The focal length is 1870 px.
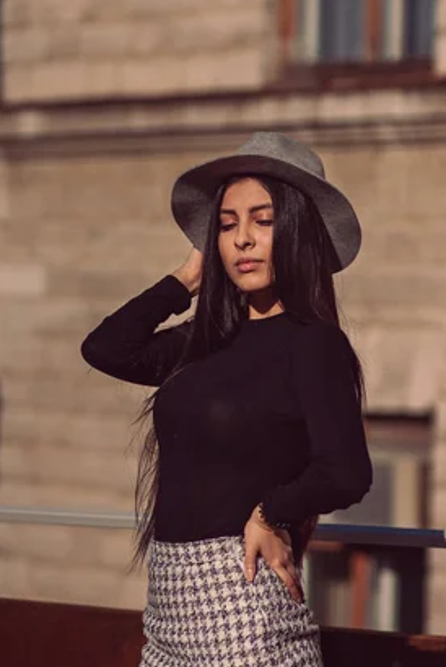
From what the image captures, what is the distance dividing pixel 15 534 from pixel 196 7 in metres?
3.21

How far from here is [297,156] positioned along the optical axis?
3652mm

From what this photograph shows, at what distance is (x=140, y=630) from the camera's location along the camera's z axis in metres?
4.77

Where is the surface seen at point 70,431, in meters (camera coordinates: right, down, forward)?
(-0.88, 0.57, 10.74)

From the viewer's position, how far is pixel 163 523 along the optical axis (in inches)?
144

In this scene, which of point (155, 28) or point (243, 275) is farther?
point (155, 28)

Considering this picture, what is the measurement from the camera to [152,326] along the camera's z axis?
3918mm

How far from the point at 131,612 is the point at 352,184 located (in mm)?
5341

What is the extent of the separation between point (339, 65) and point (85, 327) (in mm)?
2066

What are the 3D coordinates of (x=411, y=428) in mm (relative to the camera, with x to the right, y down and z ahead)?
(994, 503, 9873)

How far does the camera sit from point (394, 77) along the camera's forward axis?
9922mm

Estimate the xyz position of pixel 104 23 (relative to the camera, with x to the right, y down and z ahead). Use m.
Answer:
(-0.67, -1.77, 10.63)

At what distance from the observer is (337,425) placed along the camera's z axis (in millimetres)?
3408

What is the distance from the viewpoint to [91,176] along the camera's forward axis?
1073 centimetres

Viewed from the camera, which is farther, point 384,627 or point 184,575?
point 384,627

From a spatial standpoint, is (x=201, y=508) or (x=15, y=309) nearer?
(x=201, y=508)

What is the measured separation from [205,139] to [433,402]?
197cm

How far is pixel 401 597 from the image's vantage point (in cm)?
1018

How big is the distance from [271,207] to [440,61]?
618 cm

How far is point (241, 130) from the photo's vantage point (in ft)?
33.3

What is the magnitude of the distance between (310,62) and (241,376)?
22.5 ft
